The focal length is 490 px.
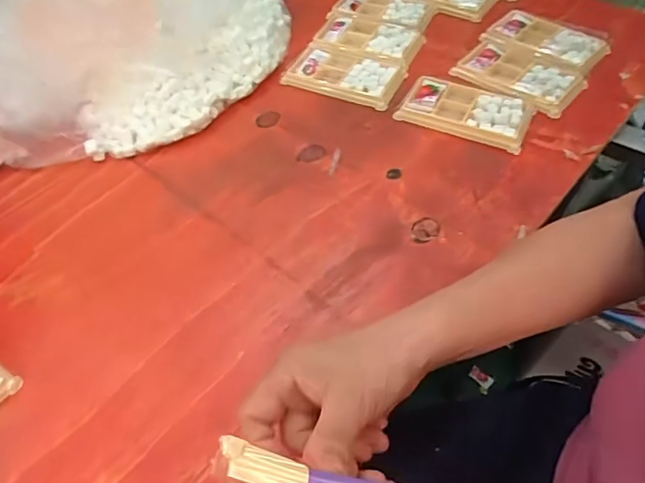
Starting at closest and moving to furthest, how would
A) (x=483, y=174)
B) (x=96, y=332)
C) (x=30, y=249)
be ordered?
(x=96, y=332), (x=30, y=249), (x=483, y=174)

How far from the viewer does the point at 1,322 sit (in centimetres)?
40.2

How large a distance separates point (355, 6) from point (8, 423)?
635 millimetres

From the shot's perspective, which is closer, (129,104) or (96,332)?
(96,332)

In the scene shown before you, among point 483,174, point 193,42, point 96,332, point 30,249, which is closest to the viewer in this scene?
point 96,332

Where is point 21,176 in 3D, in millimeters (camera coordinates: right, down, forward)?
(-322, -70, 505)

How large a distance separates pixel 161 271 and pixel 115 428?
5.29 inches

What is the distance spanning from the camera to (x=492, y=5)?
67.2cm

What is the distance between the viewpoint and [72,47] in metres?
0.491

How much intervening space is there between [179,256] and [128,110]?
0.196m

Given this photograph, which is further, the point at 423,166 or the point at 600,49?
the point at 600,49

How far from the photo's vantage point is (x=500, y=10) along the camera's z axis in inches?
26.03

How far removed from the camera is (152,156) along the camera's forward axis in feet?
1.715

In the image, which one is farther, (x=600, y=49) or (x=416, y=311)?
(x=600, y=49)

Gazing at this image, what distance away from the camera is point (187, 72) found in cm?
54.7

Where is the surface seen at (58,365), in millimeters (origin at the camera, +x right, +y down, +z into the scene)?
(-214, 100, 386)

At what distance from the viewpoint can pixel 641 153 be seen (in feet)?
1.884

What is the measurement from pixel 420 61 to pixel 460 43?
69 millimetres

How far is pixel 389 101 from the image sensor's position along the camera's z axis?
56.8 cm

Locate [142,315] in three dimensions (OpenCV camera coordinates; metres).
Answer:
(-0.153, 0.062, 0.407)

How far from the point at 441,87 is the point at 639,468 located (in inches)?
16.80

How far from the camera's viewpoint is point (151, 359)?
15.26 inches

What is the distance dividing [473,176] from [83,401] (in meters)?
0.407
